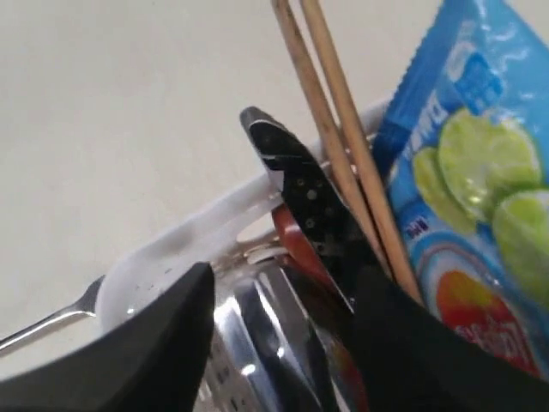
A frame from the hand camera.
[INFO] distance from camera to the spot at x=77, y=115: 27 centimetres
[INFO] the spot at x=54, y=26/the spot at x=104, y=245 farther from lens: the spot at x=54, y=26
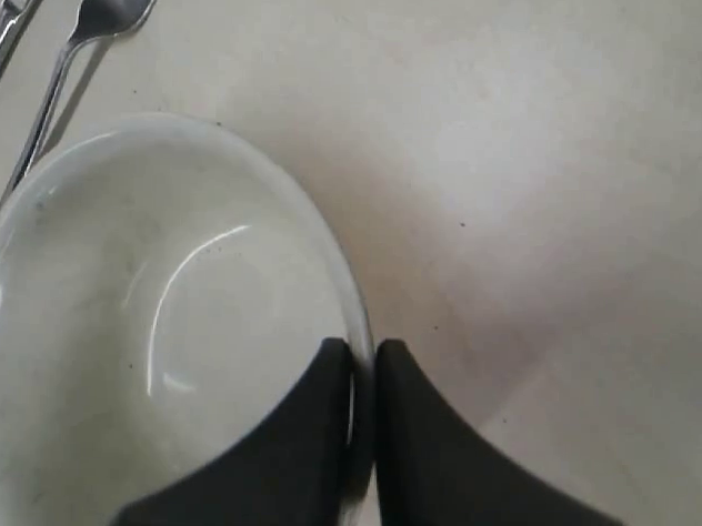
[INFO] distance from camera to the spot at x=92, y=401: 17 centimetres
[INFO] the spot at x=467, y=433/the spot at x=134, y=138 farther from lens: the spot at x=134, y=138
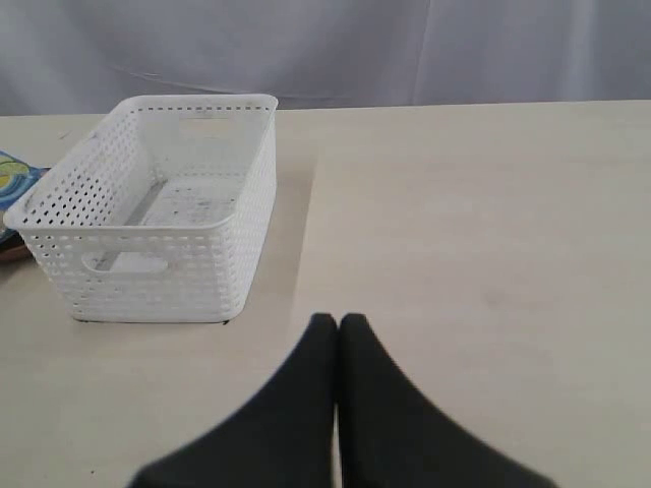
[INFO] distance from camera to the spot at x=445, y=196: 48 centimetres
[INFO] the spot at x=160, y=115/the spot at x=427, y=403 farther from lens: the spot at x=160, y=115
